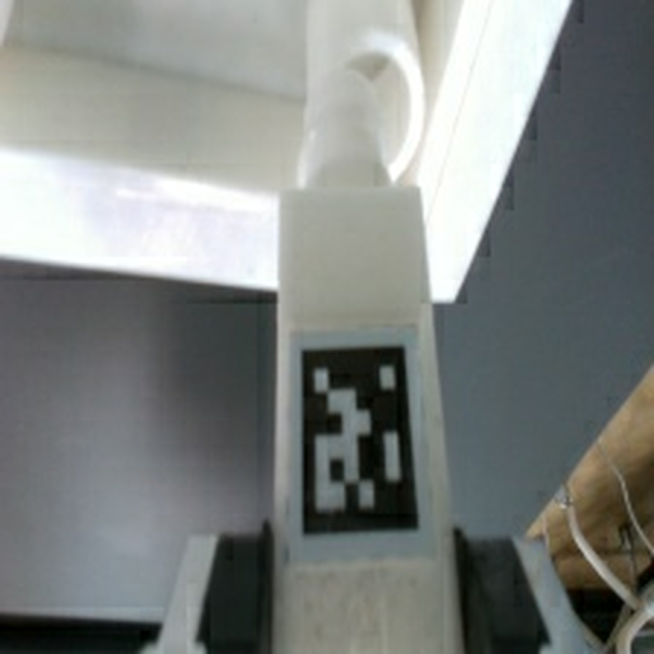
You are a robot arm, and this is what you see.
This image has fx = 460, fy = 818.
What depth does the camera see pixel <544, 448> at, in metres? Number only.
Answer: 0.298
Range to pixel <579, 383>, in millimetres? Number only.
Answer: 264
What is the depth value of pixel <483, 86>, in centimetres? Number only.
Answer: 12.9
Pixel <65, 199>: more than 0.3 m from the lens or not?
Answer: No
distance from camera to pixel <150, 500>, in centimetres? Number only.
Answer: 29.5
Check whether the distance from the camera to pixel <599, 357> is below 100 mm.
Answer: No
